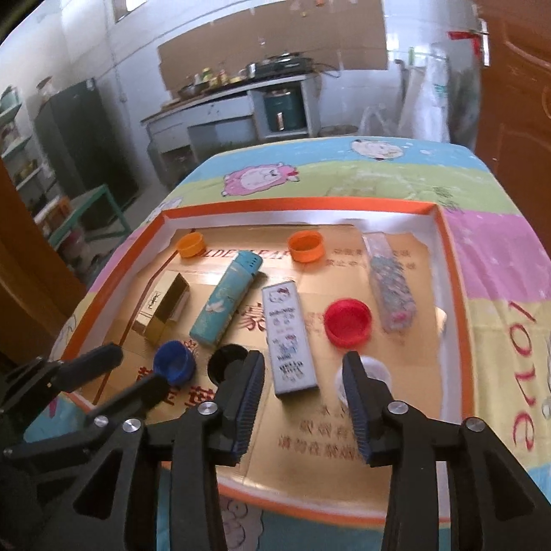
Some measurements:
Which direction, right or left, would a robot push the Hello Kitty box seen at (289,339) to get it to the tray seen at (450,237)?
right
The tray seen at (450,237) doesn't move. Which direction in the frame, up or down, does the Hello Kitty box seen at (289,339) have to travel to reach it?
up
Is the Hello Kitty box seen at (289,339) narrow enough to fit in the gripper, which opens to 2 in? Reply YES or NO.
YES
